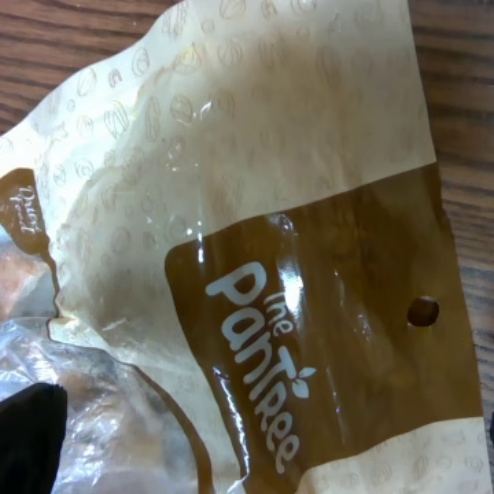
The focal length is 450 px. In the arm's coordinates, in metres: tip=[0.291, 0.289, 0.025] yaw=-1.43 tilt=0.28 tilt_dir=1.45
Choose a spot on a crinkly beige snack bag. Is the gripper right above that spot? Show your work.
Crinkly beige snack bag: at (192, 228)
Spot straight below the gripper: (290, 386)
Offset right in the image ≈ -0.019 m
Offset up in the image ≈ 0.038 m
Image right, in the arm's axes = (cos(yaw), sin(yaw)) = (cos(-1.43), sin(-1.43)) = (0.140, -0.990)
Image up, in the arm's axes = (-sin(yaw), cos(yaw)) = (0.990, 0.140)
Move = offset right × image right + offset up × image up = -0.019 × (0.140, -0.990) + 0.038 × (0.990, 0.140) = (0.035, 0.024) m
Goal = tip + move = (0.291, 0.289) + (0.035, 0.024) = (0.326, 0.313) m
Distance to move = √(0.035² + 0.024²) = 0.042 m
Lined up (within 0.02 m)? 0.042 ≥ 0.02, so no
